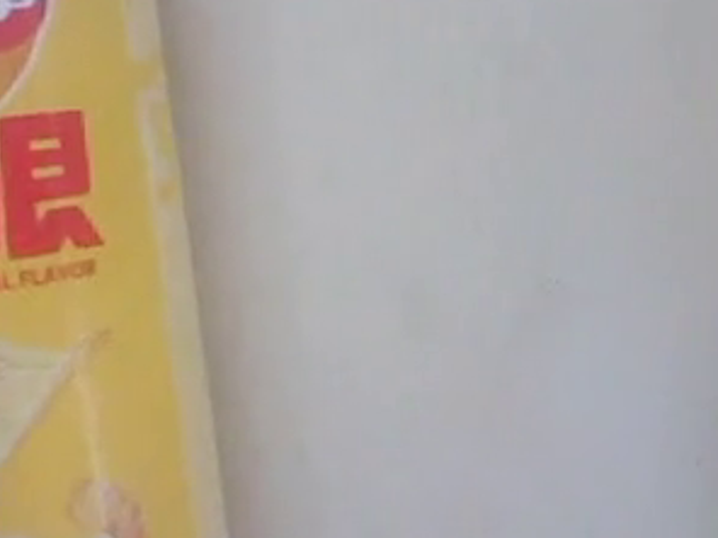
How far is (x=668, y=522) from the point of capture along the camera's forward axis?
262 mm

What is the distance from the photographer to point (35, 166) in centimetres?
21.2

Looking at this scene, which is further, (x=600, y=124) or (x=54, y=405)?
(x=600, y=124)

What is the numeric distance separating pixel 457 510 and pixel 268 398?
0.050 metres

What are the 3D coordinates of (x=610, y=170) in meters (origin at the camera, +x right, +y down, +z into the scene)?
(0.054, -0.021, 0.255)

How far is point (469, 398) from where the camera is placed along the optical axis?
0.880 feet

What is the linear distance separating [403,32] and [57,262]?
0.093 meters

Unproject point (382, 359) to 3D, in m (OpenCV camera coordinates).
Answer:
(0.005, 0.021, 0.271)

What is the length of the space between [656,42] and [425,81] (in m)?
0.049

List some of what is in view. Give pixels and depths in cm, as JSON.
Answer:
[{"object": "yellow chip tube", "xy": [10, 299], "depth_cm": 21.3}]

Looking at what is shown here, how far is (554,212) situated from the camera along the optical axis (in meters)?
0.258

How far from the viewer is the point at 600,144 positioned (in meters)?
0.254

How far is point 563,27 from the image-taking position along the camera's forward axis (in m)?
0.252

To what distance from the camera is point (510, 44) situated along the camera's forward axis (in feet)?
0.836

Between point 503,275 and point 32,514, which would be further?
point 503,275

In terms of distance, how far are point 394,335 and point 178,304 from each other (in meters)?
0.057

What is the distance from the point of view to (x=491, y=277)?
263 millimetres
